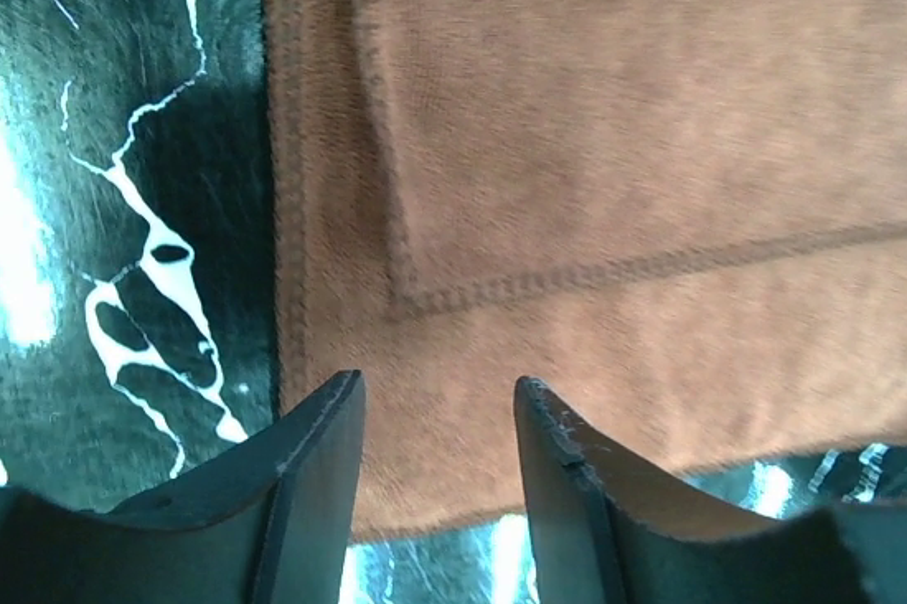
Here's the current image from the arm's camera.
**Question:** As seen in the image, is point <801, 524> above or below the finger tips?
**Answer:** below

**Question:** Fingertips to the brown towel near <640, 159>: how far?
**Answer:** 8.0 cm

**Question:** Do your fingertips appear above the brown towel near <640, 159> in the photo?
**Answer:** no

